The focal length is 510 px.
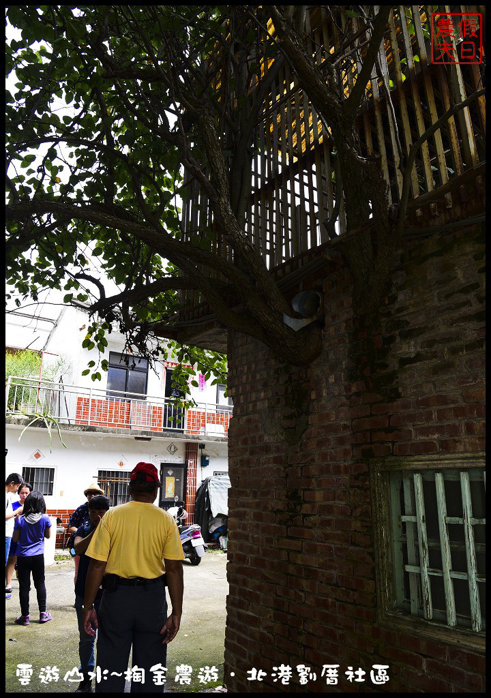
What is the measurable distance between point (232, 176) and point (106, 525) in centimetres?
316

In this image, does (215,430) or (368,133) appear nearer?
(368,133)

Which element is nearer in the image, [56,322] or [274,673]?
[274,673]

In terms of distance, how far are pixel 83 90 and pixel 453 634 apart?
514cm

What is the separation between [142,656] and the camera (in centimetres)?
344

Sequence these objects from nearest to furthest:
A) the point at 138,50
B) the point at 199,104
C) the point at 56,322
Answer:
the point at 199,104, the point at 138,50, the point at 56,322

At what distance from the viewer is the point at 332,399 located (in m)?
3.49

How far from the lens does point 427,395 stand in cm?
288

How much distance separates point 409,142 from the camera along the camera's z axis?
128 inches

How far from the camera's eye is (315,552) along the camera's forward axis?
3.39m

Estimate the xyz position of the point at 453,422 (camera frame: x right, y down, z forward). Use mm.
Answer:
(1123, 400, 2732)

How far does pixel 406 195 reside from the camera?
2.78 meters

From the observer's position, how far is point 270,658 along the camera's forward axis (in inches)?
142

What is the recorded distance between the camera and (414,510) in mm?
2953

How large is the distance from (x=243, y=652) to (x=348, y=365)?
236 centimetres

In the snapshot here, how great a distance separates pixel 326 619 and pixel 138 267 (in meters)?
3.67

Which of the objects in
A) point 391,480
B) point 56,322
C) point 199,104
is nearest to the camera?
point 391,480

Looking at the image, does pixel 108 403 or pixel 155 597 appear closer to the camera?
pixel 155 597

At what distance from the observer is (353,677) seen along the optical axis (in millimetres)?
2982

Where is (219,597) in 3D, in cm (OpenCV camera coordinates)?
(-45, 429, 872)

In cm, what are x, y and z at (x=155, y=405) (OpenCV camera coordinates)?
(-345, 215, 1930)

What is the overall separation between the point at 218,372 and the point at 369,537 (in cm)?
445

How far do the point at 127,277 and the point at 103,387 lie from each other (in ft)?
47.0
